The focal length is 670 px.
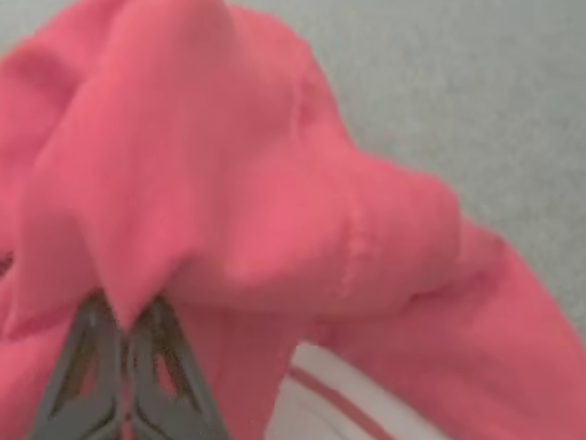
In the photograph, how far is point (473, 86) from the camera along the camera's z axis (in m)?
0.276

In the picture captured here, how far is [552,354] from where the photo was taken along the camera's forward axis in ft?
0.564

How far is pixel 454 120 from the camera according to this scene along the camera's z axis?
26.1cm

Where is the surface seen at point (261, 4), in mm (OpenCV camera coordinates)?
(-15, -97, 312)

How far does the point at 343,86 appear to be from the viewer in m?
0.271

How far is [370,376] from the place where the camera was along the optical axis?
172 millimetres

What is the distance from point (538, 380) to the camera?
0.167 metres

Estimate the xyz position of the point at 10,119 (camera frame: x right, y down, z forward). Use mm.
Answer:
(-66, -24, 149)

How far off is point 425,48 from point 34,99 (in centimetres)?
18.4

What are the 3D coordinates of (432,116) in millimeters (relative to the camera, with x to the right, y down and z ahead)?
(48, -37, 263)

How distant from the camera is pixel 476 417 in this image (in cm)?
16.5

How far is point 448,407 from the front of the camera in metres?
0.166

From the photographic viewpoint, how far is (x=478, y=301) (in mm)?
179
